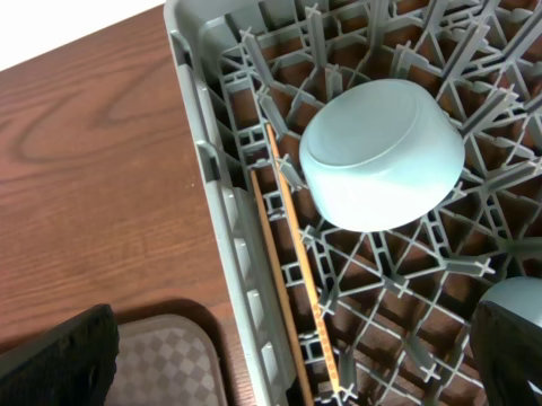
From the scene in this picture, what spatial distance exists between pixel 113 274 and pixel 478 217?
347 mm

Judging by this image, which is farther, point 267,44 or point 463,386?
point 267,44

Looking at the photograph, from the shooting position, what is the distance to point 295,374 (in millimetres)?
299

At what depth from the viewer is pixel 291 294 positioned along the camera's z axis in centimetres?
32.7

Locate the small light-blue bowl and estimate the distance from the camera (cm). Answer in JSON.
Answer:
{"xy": [379, 152], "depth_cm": 22.5}

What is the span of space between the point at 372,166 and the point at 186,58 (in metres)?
0.174

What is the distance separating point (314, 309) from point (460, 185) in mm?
164

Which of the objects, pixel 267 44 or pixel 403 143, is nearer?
pixel 403 143

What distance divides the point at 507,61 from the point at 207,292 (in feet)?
1.125

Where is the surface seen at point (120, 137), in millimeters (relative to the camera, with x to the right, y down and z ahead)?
(-161, -71, 397)

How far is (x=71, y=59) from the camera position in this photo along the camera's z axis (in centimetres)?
42.2

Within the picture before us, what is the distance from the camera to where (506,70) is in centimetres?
31.2

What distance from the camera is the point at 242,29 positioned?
35.0cm

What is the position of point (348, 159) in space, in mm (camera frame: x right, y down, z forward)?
(50, -28, 235)

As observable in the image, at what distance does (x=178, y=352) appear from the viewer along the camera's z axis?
351mm

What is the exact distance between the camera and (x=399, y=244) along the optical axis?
0.314 m

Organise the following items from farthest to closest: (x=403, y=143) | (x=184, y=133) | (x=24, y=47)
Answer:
(x=24, y=47), (x=184, y=133), (x=403, y=143)

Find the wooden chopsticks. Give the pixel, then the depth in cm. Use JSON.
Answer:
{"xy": [304, 268], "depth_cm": 31.6}

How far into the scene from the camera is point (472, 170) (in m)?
0.308
